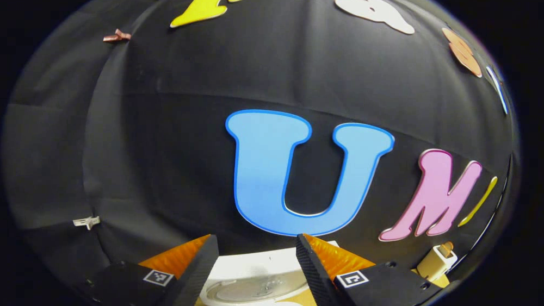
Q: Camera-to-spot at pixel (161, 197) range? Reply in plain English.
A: It's 410 mm away.
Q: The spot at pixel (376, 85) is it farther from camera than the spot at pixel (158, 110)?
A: no
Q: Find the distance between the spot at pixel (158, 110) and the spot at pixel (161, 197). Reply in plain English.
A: ~273 mm
